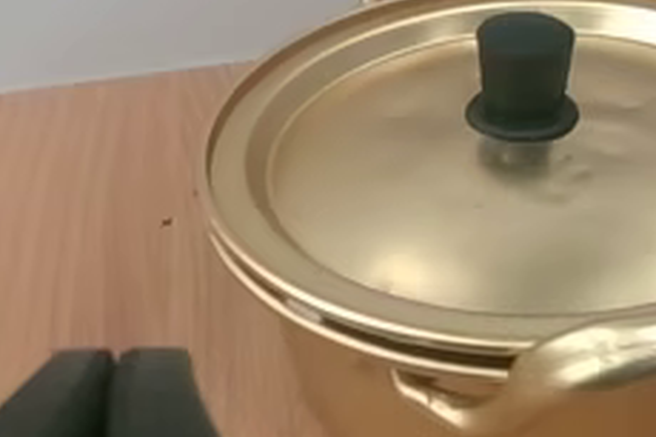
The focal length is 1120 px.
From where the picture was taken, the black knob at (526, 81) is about 0.27 m away.
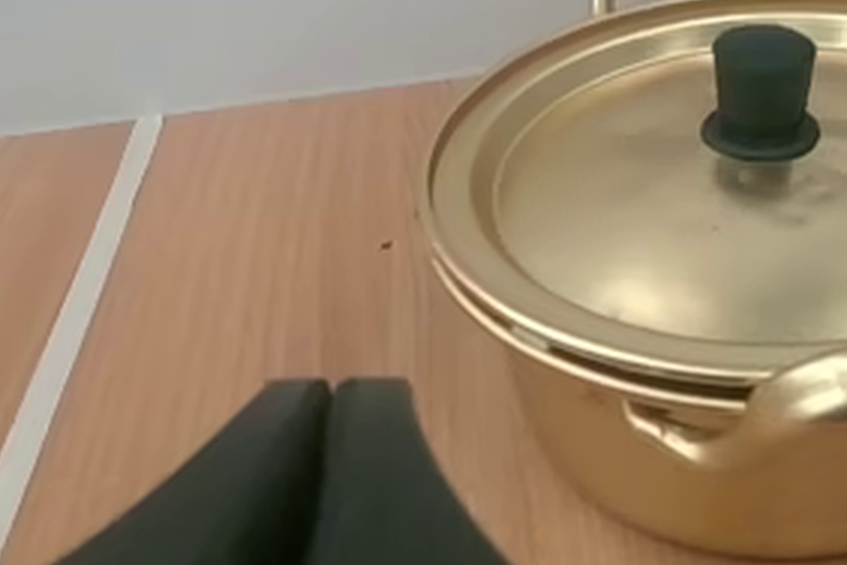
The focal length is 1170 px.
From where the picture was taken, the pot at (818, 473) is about 0.23 m away.
